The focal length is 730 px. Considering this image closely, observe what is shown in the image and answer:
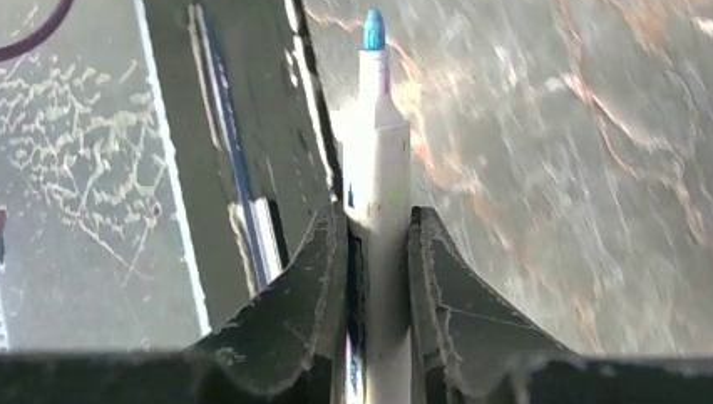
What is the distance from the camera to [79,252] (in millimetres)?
489

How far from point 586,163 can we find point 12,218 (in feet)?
1.666

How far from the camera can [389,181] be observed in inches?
4.94

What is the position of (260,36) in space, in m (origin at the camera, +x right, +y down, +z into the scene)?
(-0.041, -0.072, 0.312)

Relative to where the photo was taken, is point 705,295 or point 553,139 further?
point 553,139

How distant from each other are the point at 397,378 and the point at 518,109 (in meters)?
0.116

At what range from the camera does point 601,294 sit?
20.6 centimetres

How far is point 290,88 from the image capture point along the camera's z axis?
0.987 ft

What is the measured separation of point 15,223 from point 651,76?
526 mm

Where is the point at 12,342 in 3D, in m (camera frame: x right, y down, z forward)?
(-0.281, 0.114, 0.617)

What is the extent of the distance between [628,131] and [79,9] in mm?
363

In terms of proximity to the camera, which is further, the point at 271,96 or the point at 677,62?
the point at 271,96

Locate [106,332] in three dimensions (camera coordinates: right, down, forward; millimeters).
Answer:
(-156, 81, 469)

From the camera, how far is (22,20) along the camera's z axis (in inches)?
20.42

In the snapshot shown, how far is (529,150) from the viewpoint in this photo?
21.7cm

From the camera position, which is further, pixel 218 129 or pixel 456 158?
pixel 218 129

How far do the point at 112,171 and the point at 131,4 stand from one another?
0.330ft

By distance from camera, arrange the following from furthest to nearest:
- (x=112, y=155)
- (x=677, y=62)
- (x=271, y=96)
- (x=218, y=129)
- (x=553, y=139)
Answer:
(x=112, y=155) > (x=218, y=129) > (x=271, y=96) > (x=553, y=139) > (x=677, y=62)

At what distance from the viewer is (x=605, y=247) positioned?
0.203 metres

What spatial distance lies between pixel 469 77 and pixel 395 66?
0.034 m

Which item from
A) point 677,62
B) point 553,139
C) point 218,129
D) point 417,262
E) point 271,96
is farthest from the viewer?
point 218,129

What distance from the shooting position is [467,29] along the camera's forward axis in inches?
8.96

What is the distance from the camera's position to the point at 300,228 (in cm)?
31.0
